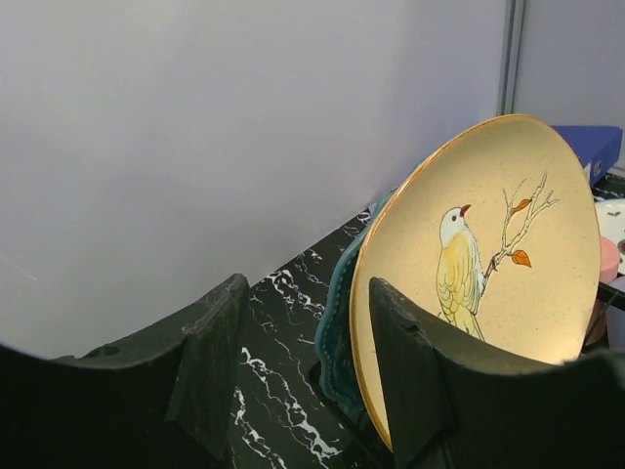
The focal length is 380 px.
[request] I want to know how far the surface at (582, 43) is from the camera. Reply in plain English.
[reply] The surface at (582, 43) sits about 71.3 centimeters away.
[request] Identify whichever of the surface at (467, 320) and the surface at (243, 176) lies farther from the camera. Reply in plain English.
[reply] That's the surface at (243, 176).
[request] What's the straight distance from the surface at (480, 307) over to the surface at (467, 320)? Reply in plain English.
[reply] Roughly 1.3 centimeters.
[request] Range to the surface at (76, 270)? Reply in plain English.
[reply] 50.8 centimeters or so.
[request] Next: depth of the surface at (353, 154) minus depth of the surface at (456, 146). Reply in plain English.
[reply] 51.9 centimeters behind.
